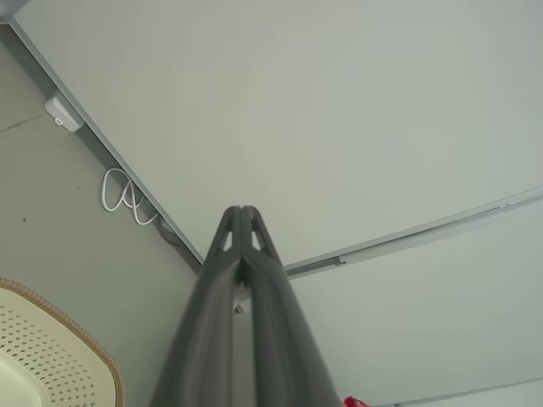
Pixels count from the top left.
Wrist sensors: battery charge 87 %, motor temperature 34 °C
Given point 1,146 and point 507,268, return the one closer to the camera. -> Of point 1,146 and point 507,268, the shallower in depth is point 1,146.
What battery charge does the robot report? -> The battery charge is reported as 87 %.
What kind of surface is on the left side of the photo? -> It is a plain grey surface with a few small marks on it.
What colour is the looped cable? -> White
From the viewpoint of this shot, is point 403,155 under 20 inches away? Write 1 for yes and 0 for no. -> 0
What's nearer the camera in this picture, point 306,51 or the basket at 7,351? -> Between point 306,51 and the basket at 7,351, the one more in the foreground is the basket at 7,351.
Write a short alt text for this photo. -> A grey gripper points toward large pale panels, with a looped cable and part of a perforated basket at the left.
